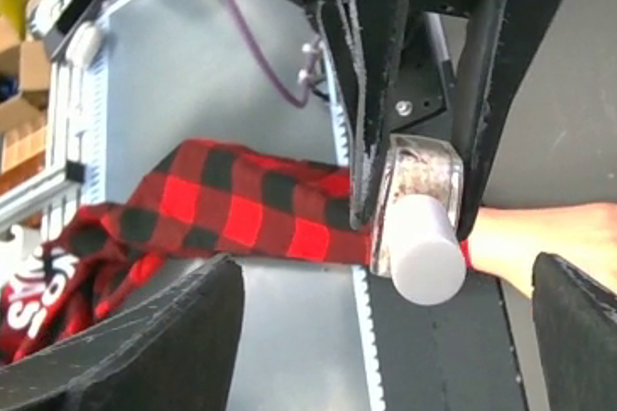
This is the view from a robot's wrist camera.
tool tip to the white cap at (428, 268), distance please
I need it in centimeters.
1.4 cm
